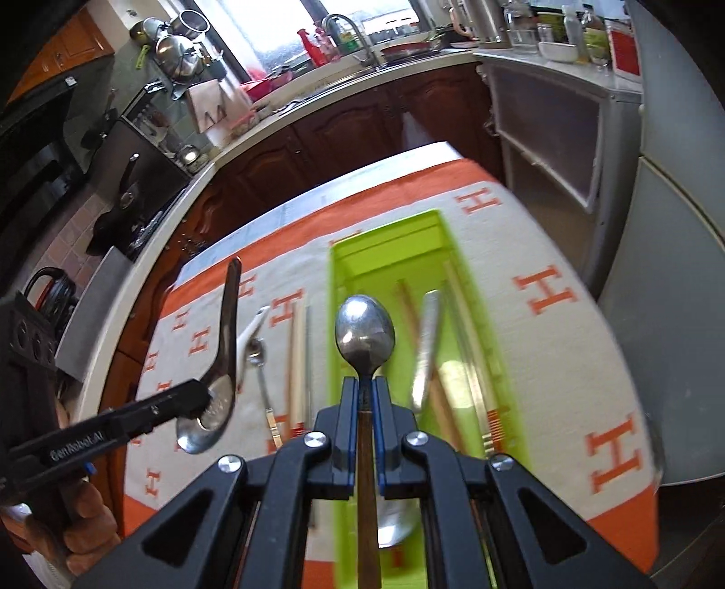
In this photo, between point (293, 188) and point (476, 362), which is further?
point (293, 188)

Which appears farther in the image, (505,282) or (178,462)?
(178,462)

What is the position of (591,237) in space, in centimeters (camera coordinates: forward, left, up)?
(51.0, -58.4, 19.3)

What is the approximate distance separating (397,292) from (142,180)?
107.7cm

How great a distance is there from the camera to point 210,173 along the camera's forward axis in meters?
0.842

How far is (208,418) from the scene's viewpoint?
0.151m

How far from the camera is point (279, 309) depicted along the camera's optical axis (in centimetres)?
33.1

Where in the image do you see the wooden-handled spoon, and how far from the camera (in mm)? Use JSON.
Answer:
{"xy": [365, 333], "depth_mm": 132}

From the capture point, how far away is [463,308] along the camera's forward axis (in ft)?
0.743

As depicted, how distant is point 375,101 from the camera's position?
2.519 ft

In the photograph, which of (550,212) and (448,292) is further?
(550,212)

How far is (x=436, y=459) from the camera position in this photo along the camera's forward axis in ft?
0.233

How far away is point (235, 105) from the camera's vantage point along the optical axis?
3.324 ft

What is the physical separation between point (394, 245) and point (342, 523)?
9.76 inches

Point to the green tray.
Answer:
(335, 363)

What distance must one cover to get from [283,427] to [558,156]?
824 millimetres

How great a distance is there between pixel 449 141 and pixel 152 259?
3.542 feet

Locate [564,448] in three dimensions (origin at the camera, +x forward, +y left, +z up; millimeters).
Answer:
(136, -139, -94)

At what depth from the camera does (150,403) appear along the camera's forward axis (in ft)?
0.417
